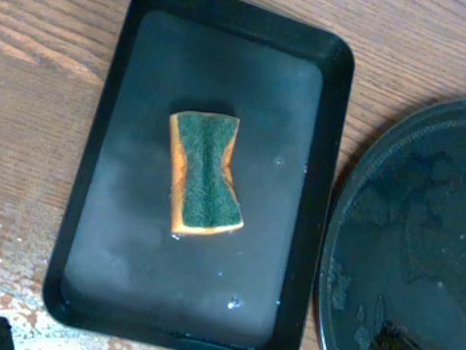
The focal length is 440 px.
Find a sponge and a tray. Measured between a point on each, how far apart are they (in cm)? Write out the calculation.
Sponge: at (204, 202), depth ≈ 32.2 cm
Tray: at (204, 295), depth ≈ 34.3 cm
Offset in the image plane ≈ 7.5 cm
Depth offset = 34.3 - 32.2 = 2.1 cm
Distance = √(offset in the image plane² + depth offset²) = √(7.5² + 2.1²) = 7.8 cm
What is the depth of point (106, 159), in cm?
34.3
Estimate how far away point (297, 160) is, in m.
0.374
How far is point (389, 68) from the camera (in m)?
0.407
